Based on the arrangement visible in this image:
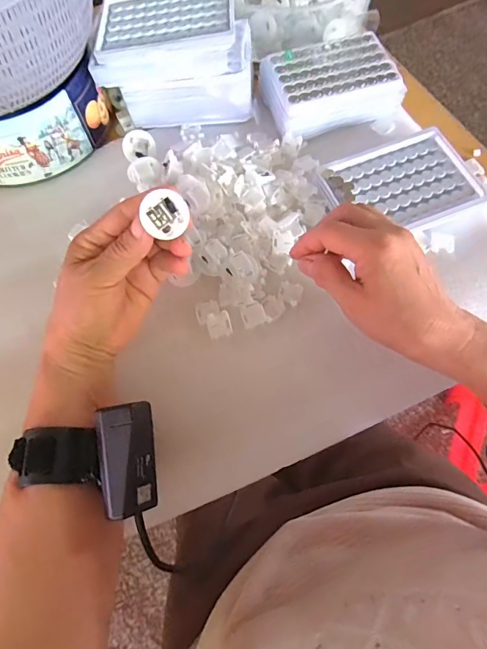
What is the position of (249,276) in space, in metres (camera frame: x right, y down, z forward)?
(0.006, -0.042, 0.361)

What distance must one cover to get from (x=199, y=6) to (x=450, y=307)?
1.199 ft

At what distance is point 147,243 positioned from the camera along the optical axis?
0.28 metres

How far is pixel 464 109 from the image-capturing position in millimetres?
1412

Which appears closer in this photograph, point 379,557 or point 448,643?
point 448,643

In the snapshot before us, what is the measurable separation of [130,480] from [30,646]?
107 mm

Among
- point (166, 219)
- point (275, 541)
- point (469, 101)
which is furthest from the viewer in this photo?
point (469, 101)

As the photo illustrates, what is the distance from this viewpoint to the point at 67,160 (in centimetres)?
42.7

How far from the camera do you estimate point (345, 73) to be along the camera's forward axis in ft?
1.36

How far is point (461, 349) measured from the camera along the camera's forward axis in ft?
0.84

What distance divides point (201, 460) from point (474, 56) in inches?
72.06

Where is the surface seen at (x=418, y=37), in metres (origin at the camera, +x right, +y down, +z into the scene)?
(0.672, -1.103, 1.549)

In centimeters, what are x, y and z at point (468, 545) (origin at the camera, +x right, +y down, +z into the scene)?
(15.0, 14.8, 27.4)

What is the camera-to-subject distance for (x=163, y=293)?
359mm

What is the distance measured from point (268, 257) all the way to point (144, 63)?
0.22 meters

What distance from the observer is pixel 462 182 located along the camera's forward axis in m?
0.37

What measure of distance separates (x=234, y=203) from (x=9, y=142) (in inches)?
8.58

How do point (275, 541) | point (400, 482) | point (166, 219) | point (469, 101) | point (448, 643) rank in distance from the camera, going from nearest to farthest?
1. point (448, 643)
2. point (166, 219)
3. point (275, 541)
4. point (400, 482)
5. point (469, 101)

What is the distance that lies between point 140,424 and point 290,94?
0.35m

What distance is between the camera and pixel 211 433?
1.081 ft

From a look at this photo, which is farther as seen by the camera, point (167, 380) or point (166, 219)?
point (167, 380)

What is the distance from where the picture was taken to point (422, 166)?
38.4 cm
